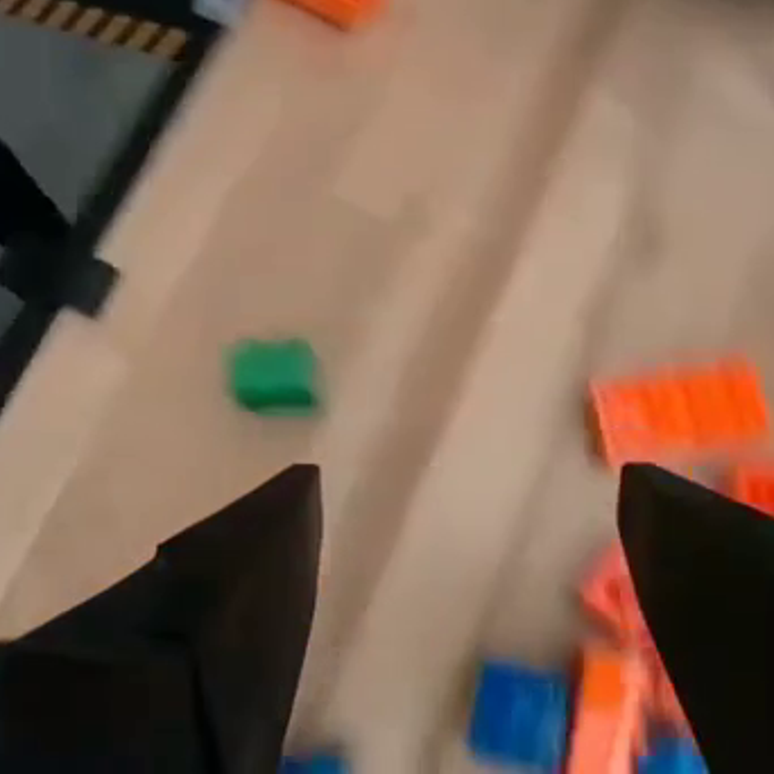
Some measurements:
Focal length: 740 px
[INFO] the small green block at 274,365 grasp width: 32 millimetres
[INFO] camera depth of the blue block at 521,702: 248 millimetres
